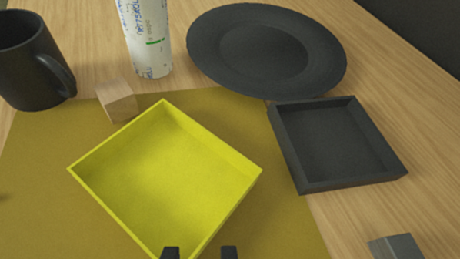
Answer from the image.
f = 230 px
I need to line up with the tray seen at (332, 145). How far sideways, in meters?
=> Right 0.141 m.
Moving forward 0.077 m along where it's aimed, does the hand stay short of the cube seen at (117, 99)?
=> Yes.
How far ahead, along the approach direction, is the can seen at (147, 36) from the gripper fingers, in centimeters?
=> Roughly 15.4 cm.
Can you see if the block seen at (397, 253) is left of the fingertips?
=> No.
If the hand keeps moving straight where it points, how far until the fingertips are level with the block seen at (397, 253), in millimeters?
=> Roughly 62 mm.
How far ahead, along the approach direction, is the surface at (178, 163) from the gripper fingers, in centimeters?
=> Roughly 12.1 cm.
